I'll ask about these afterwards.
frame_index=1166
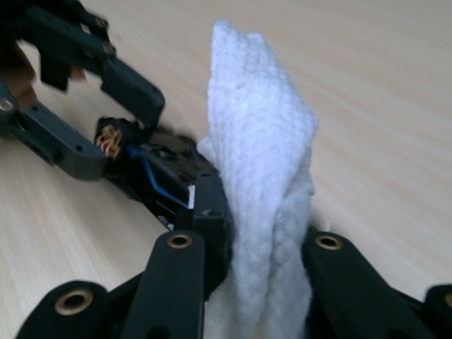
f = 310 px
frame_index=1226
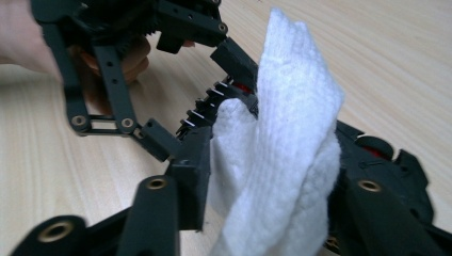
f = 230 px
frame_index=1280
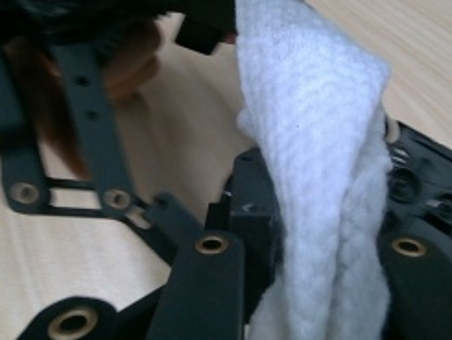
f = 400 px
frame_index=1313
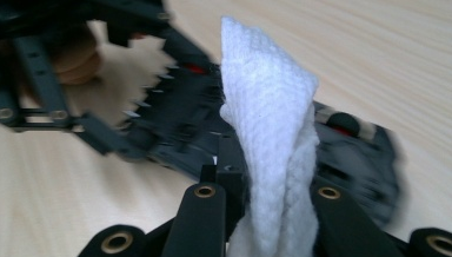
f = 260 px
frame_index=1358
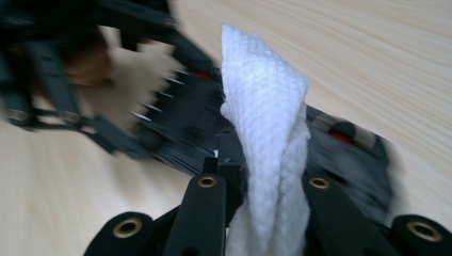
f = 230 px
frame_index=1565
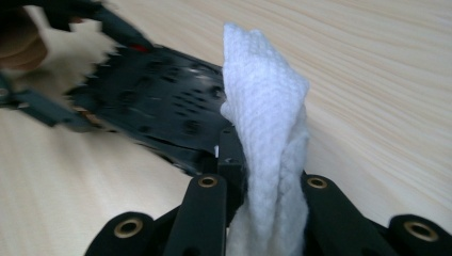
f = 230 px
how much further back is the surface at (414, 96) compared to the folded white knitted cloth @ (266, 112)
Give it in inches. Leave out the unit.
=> 2.4
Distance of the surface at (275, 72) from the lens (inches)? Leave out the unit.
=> 3.4
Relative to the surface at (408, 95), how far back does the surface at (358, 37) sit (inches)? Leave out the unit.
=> 1.4
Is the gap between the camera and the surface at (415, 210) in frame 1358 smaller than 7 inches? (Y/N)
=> Y
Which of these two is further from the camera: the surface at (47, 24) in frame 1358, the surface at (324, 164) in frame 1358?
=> surface at (47, 24) in frame 1358
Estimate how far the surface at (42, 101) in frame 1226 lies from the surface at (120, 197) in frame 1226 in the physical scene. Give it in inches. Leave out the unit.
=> 5.6
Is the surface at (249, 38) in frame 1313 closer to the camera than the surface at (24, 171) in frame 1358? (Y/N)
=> Y
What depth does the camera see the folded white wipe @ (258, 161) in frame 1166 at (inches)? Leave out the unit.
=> 3.2
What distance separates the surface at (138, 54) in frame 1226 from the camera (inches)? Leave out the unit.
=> 6.7
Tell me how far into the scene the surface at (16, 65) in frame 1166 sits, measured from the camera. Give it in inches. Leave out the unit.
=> 6.8
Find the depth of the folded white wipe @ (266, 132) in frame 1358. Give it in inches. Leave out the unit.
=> 3.1
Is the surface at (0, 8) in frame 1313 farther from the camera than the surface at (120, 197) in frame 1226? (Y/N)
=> N
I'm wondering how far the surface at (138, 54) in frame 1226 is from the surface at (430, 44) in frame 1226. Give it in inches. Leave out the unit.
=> 10.2
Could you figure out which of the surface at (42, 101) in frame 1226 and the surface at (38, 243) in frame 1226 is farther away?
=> surface at (42, 101) in frame 1226
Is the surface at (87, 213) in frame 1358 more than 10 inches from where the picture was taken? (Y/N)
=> N
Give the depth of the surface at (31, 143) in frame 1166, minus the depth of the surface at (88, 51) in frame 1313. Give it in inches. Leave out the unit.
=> -1.8
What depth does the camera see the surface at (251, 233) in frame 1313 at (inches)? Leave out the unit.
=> 3.0
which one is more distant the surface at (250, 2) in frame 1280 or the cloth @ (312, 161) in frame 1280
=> surface at (250, 2) in frame 1280
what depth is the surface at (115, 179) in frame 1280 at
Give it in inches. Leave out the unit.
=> 4.2
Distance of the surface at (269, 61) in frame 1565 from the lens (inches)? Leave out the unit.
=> 3.5
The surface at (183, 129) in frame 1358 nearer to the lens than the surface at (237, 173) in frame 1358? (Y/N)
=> N
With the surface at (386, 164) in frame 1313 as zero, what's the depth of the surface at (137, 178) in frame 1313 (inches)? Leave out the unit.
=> 2.6
